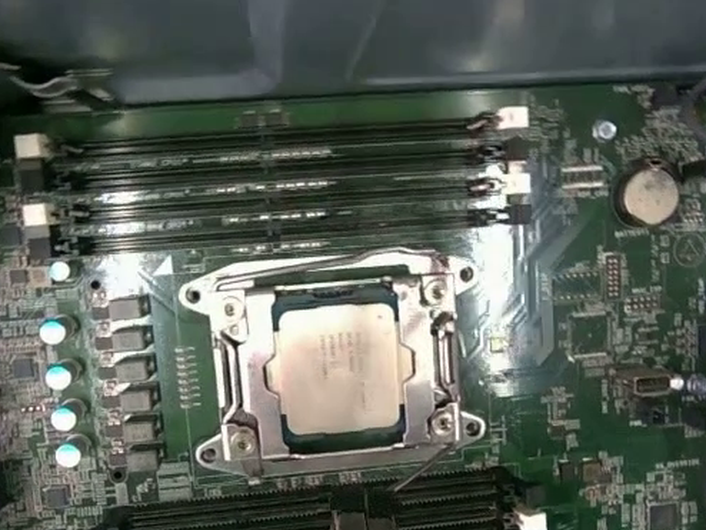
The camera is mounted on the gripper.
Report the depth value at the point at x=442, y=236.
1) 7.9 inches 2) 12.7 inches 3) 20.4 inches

1)

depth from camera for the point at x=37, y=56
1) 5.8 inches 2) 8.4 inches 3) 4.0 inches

1)

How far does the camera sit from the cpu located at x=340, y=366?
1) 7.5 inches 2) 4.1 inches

1)

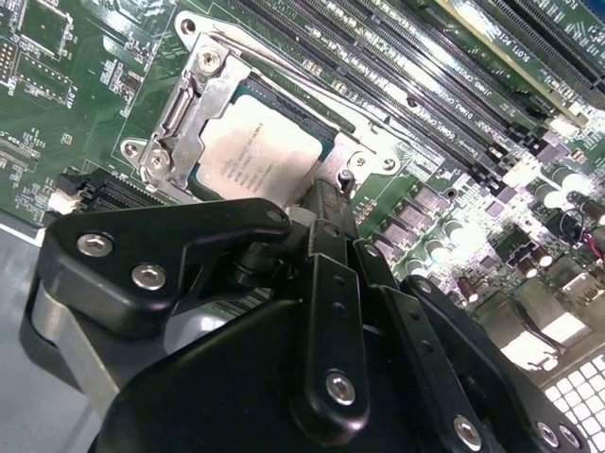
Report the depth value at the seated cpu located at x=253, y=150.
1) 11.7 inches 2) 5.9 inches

2)

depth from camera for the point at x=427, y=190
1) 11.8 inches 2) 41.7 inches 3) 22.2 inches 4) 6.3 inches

4)

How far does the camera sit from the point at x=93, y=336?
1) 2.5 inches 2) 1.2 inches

1)

